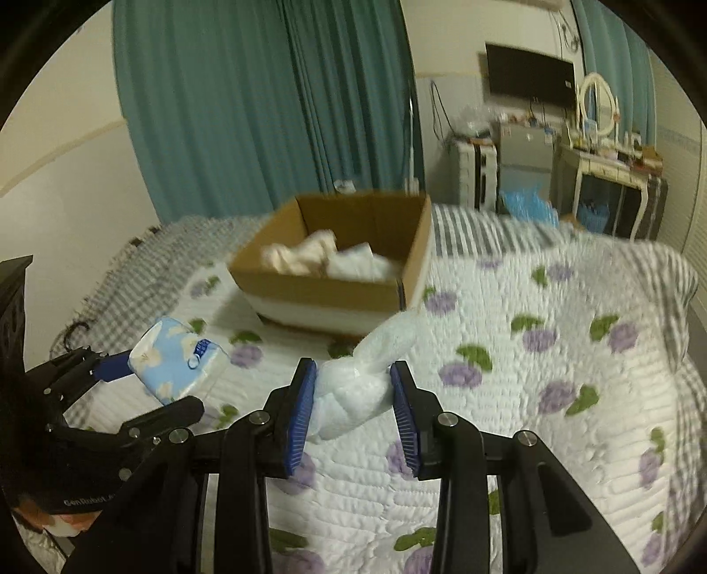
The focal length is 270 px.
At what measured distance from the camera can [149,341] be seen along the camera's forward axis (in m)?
0.148

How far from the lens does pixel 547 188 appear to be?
1372mm

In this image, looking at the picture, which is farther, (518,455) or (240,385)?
(240,385)

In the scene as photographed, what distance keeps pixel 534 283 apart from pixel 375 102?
2.050 metres

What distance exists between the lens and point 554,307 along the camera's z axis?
0.956ft

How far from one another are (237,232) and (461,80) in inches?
76.13

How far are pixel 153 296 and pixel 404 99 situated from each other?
2.125 m

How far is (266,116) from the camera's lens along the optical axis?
1421mm

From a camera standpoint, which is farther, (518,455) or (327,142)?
(327,142)

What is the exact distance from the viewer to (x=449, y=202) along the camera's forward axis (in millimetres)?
2031

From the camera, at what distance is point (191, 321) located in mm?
406

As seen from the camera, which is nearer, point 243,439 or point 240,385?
point 243,439

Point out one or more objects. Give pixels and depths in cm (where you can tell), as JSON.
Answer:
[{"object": "dressing table", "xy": [609, 176]}, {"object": "cardboard box", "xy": [318, 287], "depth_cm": 27.2}]

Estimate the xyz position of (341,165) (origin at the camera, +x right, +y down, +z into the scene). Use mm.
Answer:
(-90, -1117, 2131)

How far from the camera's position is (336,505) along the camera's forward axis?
186 millimetres

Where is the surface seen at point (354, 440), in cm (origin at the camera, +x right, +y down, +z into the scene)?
(0.2, 13.6, 23.4)

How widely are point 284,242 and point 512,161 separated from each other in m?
1.663

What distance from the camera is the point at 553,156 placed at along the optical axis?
51.66 inches
